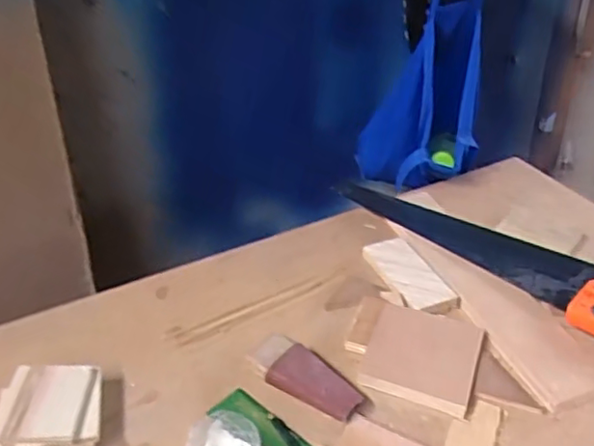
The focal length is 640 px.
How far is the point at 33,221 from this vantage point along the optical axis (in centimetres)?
96.2

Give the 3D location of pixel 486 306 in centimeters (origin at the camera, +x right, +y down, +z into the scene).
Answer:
(22.6, 10.0, 76.1)

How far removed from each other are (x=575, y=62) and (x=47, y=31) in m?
0.920

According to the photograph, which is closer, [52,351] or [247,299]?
[52,351]

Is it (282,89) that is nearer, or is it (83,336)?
(83,336)

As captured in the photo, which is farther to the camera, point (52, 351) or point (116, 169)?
point (116, 169)

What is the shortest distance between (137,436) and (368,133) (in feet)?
2.219

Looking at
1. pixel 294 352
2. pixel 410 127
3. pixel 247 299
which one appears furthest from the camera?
pixel 410 127

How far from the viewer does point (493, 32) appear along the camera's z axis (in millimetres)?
1145

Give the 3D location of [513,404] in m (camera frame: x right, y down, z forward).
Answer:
(0.226, 0.189, 0.664)

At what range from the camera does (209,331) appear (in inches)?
29.71

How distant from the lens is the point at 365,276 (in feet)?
2.736

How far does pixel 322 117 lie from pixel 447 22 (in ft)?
0.980

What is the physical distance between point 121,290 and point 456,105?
63.3 centimetres

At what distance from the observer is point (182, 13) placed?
1.111 metres

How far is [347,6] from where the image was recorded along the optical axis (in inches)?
40.31

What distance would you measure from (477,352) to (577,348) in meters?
0.120

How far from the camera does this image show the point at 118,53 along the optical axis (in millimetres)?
1002

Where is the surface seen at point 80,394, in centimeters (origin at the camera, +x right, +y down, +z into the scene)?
(-21.2, 16.8, 64.0)

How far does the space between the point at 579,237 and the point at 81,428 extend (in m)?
0.683

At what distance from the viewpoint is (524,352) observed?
0.704 metres

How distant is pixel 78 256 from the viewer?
1.001 metres

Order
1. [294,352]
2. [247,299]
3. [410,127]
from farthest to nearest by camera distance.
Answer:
[410,127] > [247,299] > [294,352]
